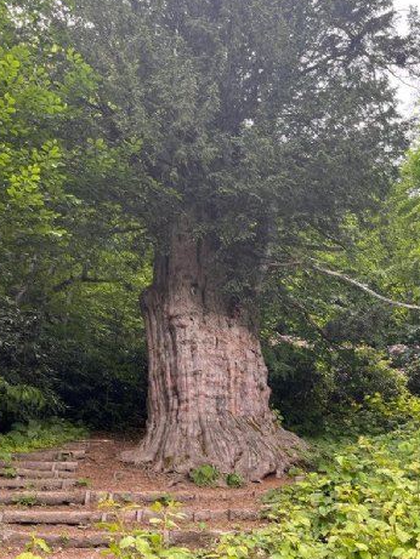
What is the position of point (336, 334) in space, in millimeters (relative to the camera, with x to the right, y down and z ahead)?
(2299, 991, 10306)

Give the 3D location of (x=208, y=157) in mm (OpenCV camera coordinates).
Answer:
(-22, -1567, 7425)

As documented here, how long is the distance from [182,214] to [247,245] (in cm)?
103

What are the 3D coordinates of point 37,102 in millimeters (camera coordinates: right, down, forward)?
(-1968, -2012, 6647)

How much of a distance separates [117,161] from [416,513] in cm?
531

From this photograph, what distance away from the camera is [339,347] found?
429 inches

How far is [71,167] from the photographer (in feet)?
25.3

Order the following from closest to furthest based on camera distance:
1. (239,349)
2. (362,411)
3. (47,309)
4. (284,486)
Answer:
1. (284,486)
2. (239,349)
3. (47,309)
4. (362,411)

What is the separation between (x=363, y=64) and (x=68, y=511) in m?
7.97

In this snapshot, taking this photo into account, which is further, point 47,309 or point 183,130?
point 47,309

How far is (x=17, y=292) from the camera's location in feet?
31.9

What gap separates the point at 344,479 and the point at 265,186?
3.82 meters

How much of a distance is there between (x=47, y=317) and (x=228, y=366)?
12.9 ft

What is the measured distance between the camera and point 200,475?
6.76 metres

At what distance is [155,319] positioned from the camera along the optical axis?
332 inches

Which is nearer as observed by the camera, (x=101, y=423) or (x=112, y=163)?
(x=112, y=163)

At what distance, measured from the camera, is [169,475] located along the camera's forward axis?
274 inches

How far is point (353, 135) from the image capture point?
7834 mm

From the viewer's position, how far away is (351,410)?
12.4 m

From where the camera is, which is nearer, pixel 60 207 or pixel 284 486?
pixel 284 486

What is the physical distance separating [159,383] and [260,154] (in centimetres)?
345

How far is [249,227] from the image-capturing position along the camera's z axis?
8.00 metres

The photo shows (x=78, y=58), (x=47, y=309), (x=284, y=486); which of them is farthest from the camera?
(x=47, y=309)
